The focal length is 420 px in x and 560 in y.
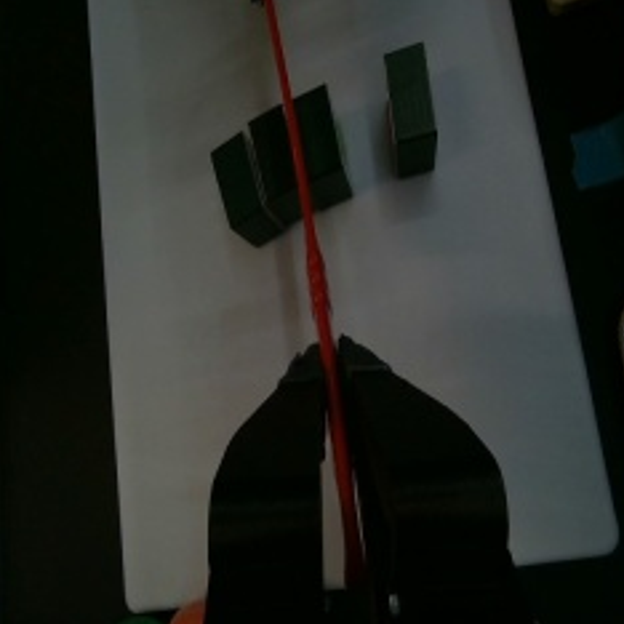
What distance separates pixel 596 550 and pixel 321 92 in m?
0.211

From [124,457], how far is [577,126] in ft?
0.977

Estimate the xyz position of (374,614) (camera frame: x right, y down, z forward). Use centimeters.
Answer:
(1.6, 5.7, 10.3)

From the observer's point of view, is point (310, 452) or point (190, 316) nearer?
point (310, 452)

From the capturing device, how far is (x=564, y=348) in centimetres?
20.5

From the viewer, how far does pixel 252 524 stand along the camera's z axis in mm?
70

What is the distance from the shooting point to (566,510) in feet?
0.647

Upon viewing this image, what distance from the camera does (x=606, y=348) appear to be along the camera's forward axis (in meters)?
0.199

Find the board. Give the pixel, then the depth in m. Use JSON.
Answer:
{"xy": [164, 401], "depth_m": 0.260}

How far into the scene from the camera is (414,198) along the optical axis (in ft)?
0.761

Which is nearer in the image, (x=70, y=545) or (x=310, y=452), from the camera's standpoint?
(x=310, y=452)

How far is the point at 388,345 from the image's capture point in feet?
0.747

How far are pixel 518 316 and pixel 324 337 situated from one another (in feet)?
0.437

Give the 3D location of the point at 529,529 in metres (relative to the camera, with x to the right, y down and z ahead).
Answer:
(0.107, 0.080, 0.201)

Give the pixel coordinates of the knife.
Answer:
[300, 177]

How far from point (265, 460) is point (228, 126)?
223 millimetres

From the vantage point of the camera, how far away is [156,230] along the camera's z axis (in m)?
0.274

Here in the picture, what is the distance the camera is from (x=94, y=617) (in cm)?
25.9

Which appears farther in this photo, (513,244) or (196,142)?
(196,142)
